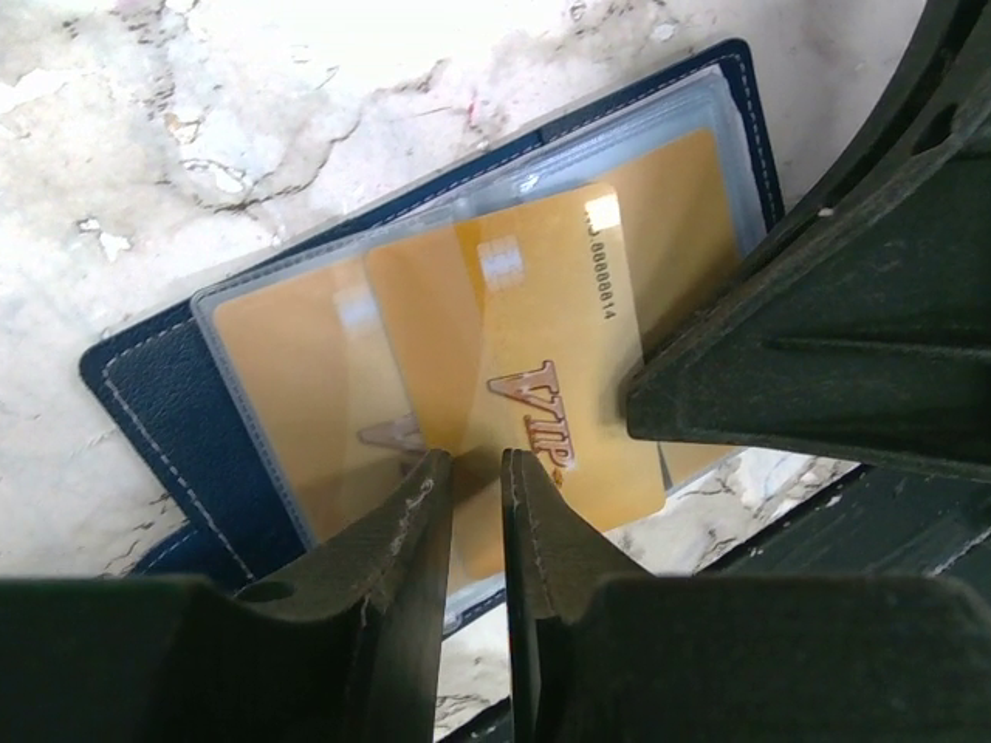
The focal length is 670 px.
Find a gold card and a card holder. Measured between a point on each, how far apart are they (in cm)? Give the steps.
Gold card: at (504, 290), depth ≈ 14.3 cm
Card holder: at (152, 378), depth ≈ 12.7 cm
Gap in the image plane ≈ 7.0 cm
Depth gap = 14.3 − 12.7 = 1.6 cm
Total distance = √(gap in the image plane² + depth gap²) = √(7.0² + 1.6²) = 7.2 cm
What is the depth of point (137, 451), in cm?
13.0
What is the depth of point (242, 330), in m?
0.132
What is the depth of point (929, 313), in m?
0.124
